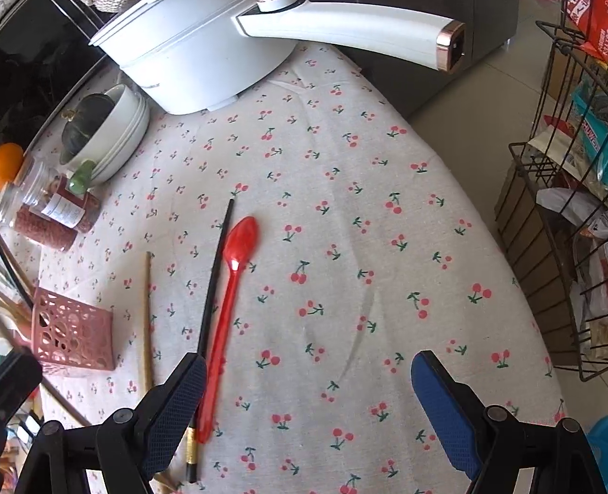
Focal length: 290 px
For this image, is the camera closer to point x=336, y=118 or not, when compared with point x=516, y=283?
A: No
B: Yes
A
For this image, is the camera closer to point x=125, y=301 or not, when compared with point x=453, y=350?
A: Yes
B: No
B
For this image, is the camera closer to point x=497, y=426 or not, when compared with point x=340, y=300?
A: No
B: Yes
B
